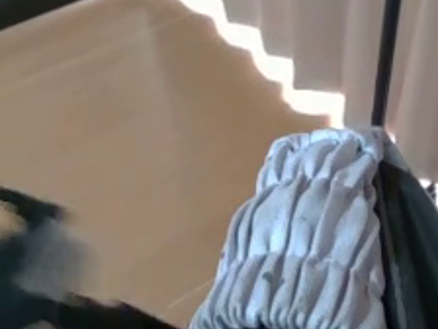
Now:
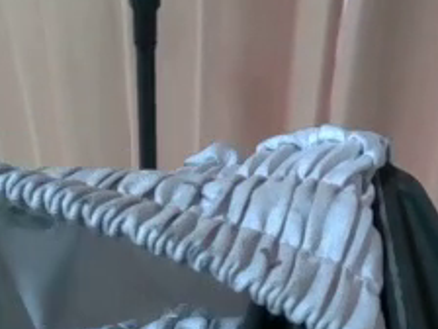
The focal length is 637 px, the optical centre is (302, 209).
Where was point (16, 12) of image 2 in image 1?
out of view
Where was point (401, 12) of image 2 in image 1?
out of view
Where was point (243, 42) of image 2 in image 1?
out of view
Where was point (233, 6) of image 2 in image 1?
out of view
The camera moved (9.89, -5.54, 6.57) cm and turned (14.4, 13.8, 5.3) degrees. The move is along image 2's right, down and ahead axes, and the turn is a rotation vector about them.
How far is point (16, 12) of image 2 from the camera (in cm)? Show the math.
Match in image 1: out of view, so can't triangulate
Depth by eye ≈ 97.0 cm
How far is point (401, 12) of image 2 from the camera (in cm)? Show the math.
Match in image 1: out of view, so can't triangulate
Depth by eye ≈ 62.5 cm
